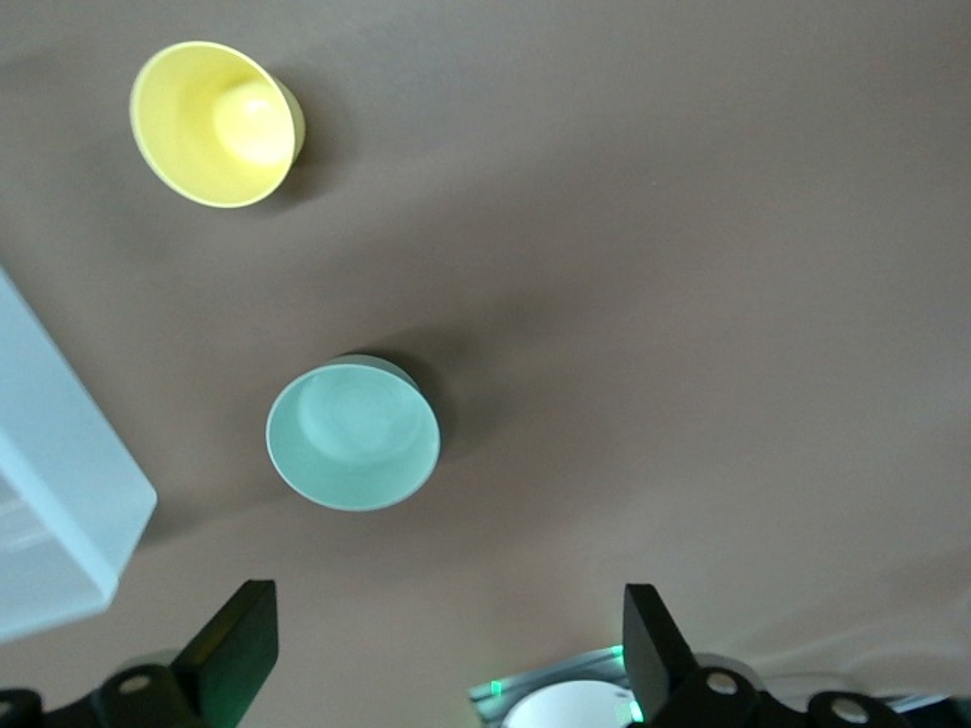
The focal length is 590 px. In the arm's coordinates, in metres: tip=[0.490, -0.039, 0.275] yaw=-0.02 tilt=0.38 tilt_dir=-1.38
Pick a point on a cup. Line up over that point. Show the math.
Cup: pixel (217, 128)
Spot straight below the gripper: (440, 281)
Gap right in the picture: about -0.132 m
Gap up in the picture: about 0.106 m
Picture right, in the arm's axes = (cos(yaw), sin(yaw)) = (cos(-0.02), sin(-0.02)) = (1.000, -0.020)
Picture up, in the arm's axes = (-sin(yaw), cos(yaw)) = (0.020, 1.000)
Move = gap right * picture right + gap up * picture up = -0.132 * (1.000, -0.020) + 0.106 * (0.020, 1.000) = (-0.130, 0.109) m
Goal = tip + move = (0.490, -0.039) + (-0.130, 0.109) = (0.360, 0.070) m
Length of the move = sqrt((-0.130)^2 + 0.109^2) = 0.170 m
Lined up before moving (within 0.02 m)? 0.170 >= 0.02, so no
